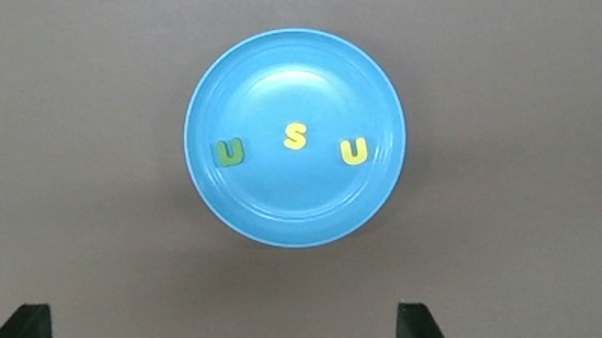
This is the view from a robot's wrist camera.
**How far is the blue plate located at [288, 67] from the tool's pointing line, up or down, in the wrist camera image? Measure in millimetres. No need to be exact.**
up: 55 mm

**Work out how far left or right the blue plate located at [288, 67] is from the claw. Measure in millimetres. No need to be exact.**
right: 34 mm

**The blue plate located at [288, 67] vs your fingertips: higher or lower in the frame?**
higher

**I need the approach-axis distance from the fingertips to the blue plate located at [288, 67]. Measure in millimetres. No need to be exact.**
about 381 mm

